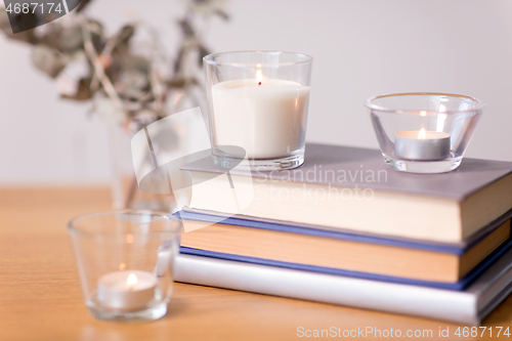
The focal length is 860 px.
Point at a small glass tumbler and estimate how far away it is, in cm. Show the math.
Position in the image: (258, 108)
Edge pixels: (255, 51), (261, 169)
Size in the image = sqrt((261 - 255)^2 + (169 - 51)^2) = 118 px
Physical size ≈ 8.3 cm
Depth = focal length * physical size / size in the image = 860 * 8.3 / 118 = 60.5 cm
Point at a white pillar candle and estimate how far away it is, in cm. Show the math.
Position in the image: (260, 116)
Edge pixels: (213, 110), (304, 122)
Size in the image = sqrt((304 - 213)^2 + (122 - 110)^2) = 92 px
Physical size ≈ 6.4 cm
Depth = focal length * physical size / size in the image = 860 * 6.4 / 92 = 59.8 cm
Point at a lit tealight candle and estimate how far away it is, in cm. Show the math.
Position in the image: (126, 289)
Edge pixels: (97, 292), (156, 287)
Size in the image = sqrt((156 - 97)^2 + (292 - 287)^2) = 59 px
Physical size ≈ 3.7 cm
Depth = focal length * physical size / size in the image = 860 * 3.7 / 59 = 53.9 cm
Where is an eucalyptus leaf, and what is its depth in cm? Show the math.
Position in the image: (47, 60)
Edge pixels: (33, 49), (61, 70)
Size in the image = sqrt((61 - 33)^2 + (70 - 49)^2) = 35 px
Physical size ≈ 3.1 cm
Depth = focal length * physical size / size in the image = 860 * 3.1 / 35 = 76.2 cm
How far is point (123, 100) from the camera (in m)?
0.791
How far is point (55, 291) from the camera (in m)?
0.612
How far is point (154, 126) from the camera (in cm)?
79.7
